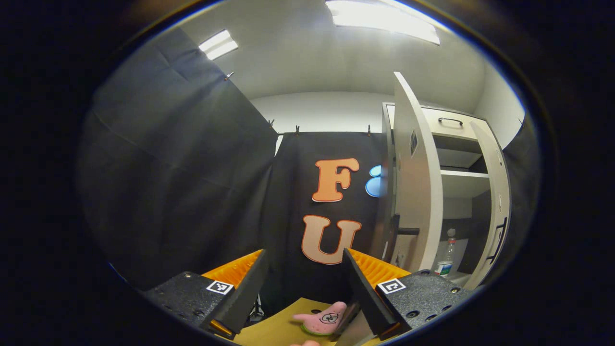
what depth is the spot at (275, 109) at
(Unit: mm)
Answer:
1920 millimetres
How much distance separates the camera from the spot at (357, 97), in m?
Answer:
1.65 metres
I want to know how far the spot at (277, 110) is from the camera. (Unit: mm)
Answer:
1893 millimetres
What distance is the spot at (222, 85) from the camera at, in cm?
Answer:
58 centimetres
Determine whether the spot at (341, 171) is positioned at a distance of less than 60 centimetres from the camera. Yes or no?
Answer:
no
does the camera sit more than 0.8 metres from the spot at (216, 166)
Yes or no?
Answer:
no
